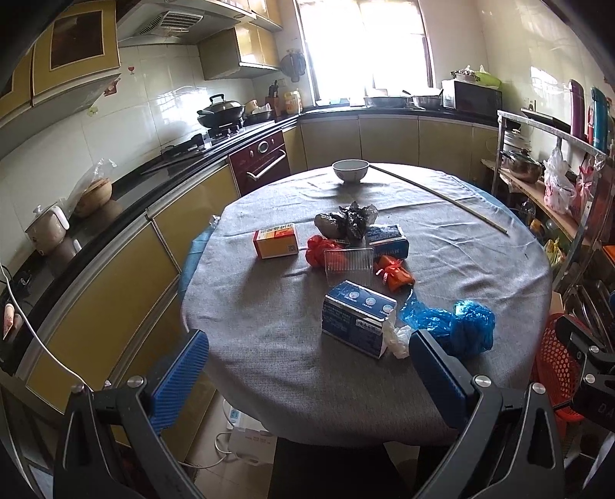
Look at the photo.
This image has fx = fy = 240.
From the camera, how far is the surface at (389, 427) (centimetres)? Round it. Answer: I'd say 20 cm.
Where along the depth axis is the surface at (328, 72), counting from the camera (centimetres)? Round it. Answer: About 166 cm.
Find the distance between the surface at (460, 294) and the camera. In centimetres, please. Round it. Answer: The surface at (460, 294) sits about 32 cm away.
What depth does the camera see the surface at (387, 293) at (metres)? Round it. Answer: 0.35 m, roughly.
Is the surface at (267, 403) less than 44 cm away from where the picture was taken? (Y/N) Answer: Y
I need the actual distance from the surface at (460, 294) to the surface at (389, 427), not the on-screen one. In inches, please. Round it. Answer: About 9 in, straight-line.
